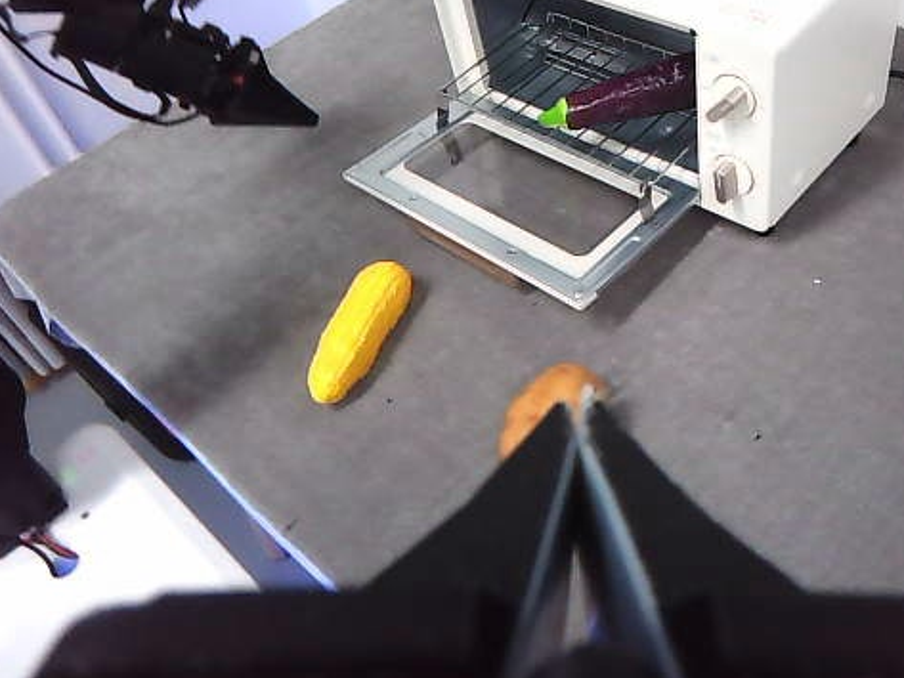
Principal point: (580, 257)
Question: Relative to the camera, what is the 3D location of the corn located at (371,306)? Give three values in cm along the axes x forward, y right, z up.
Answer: 68.5, -16.7, -4.0

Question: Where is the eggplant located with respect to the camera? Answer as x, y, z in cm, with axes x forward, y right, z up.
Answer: 71.6, 6.3, 14.0

